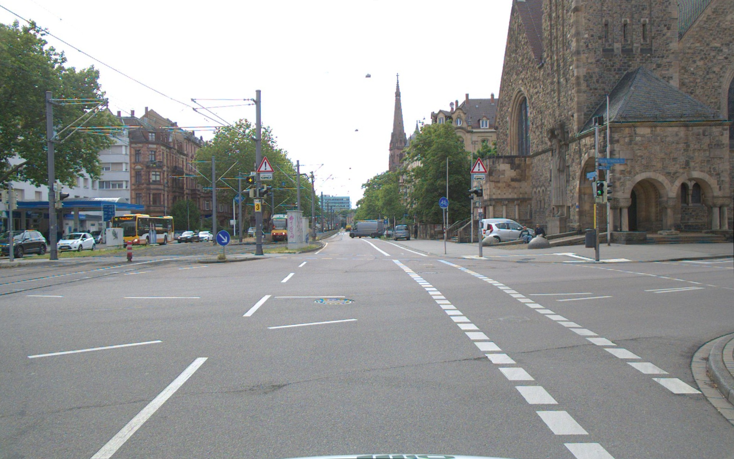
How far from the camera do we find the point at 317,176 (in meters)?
70.6

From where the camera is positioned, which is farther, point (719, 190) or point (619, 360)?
point (719, 190)

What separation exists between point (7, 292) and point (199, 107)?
16.5m

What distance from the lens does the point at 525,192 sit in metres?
51.9

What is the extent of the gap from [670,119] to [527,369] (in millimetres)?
34813

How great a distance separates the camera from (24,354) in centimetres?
730

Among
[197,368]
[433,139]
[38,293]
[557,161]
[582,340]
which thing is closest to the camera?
[197,368]

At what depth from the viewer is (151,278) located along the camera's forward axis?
17.5 m

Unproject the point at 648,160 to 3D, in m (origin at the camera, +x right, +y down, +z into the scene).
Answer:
(16.13, -3.63, 36.19)

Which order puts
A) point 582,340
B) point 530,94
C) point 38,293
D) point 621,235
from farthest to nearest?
point 530,94 > point 621,235 > point 38,293 > point 582,340

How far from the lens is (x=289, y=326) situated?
8967mm

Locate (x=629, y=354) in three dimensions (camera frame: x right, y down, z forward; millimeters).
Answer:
(2954, 1409, 7124)

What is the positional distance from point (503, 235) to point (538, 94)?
42.4ft

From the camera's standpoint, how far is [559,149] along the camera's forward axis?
145 feet

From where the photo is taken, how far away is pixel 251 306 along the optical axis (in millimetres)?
11082

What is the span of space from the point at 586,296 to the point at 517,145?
47258mm

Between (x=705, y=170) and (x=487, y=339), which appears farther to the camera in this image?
(x=705, y=170)

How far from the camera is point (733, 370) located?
234 inches

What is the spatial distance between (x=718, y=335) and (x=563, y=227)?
36.3 meters

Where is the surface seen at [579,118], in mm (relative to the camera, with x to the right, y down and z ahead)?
(13880, -6881, 41538)

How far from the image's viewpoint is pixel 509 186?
170ft

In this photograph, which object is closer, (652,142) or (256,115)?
(256,115)

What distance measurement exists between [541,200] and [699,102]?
15194mm
